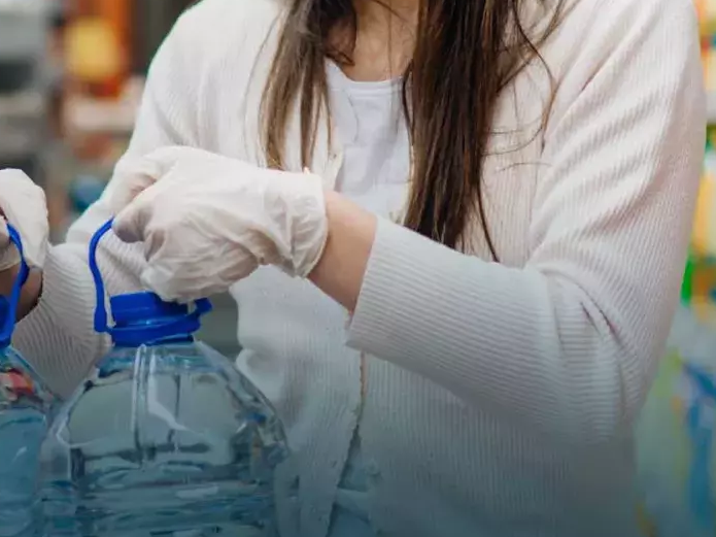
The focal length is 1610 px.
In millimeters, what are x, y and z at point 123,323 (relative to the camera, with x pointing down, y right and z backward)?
(30, -129, -882)

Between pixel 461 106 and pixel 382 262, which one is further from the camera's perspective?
pixel 461 106

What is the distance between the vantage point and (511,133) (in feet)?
3.86

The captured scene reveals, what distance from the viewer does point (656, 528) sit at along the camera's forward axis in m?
1.85

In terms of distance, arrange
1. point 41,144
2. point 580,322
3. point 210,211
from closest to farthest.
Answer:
1. point 210,211
2. point 580,322
3. point 41,144

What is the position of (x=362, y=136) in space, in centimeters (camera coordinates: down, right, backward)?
(-10, 0, -124)

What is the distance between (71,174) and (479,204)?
6118mm

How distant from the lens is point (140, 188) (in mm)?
961

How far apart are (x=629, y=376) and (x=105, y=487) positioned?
14.0 inches

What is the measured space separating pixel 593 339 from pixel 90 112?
8142 mm

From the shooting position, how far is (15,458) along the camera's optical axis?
94 cm

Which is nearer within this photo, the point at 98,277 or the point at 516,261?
the point at 98,277

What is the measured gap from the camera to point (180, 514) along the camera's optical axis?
0.95 metres

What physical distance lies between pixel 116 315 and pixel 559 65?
0.43m

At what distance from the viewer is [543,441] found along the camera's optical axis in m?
1.19

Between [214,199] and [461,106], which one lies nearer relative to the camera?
[214,199]

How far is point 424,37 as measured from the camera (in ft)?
3.95

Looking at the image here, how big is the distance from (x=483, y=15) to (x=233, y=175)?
0.35 metres

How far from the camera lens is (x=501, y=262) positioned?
46.9 inches

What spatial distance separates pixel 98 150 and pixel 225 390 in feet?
24.5

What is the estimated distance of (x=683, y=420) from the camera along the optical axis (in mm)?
2333

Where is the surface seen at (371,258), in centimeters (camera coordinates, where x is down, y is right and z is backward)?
(-1, 1, -97)

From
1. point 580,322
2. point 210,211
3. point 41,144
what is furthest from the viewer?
point 41,144
